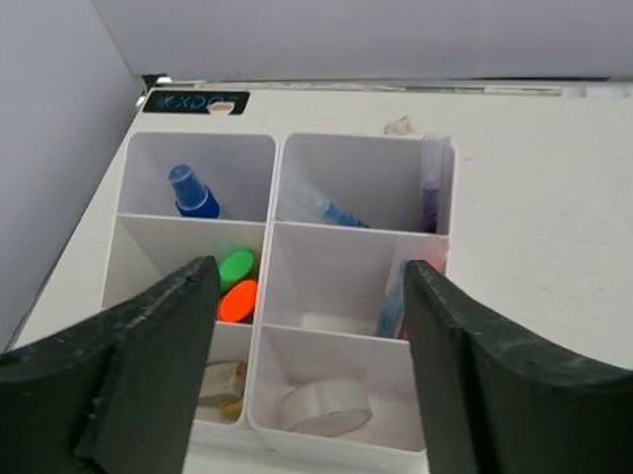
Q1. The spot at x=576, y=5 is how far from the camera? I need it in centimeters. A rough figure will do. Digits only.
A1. 43

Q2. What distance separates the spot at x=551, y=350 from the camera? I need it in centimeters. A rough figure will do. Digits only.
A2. 8

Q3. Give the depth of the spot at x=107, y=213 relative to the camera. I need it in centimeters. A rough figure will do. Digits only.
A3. 45

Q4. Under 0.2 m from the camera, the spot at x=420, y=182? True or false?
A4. False

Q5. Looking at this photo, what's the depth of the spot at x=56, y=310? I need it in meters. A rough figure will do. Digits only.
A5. 0.41

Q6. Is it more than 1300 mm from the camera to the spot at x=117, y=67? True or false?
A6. False

